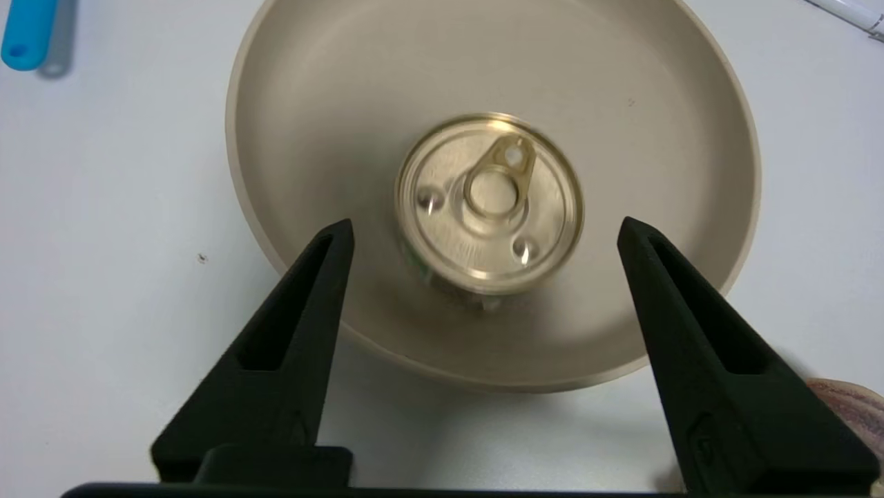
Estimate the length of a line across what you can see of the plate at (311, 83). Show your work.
Real size ≈ 20.4 cm
Edge pixels: (237, 196), (760, 196)
Apparent size = 760 − 237 = 523 px
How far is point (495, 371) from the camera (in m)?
0.163
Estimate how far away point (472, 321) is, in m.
0.182
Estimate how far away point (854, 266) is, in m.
0.228
